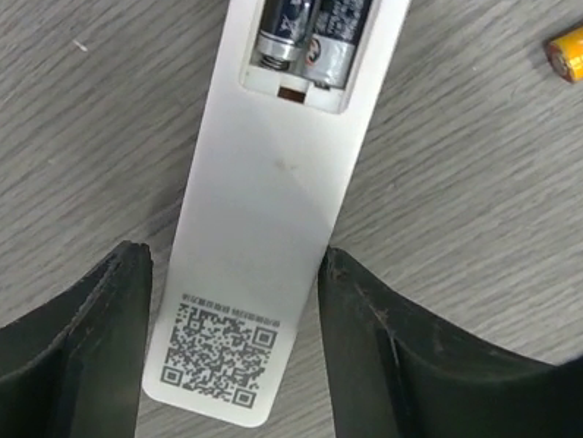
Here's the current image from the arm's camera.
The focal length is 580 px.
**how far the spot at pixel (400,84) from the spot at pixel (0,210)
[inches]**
around 4.5 in

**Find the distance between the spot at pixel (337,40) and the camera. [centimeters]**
around 11.8 cm

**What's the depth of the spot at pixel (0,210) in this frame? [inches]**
around 6.2 in

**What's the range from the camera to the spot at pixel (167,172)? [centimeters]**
around 15.0 cm

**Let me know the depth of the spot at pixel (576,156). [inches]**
around 5.6 in

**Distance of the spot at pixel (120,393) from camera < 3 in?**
no

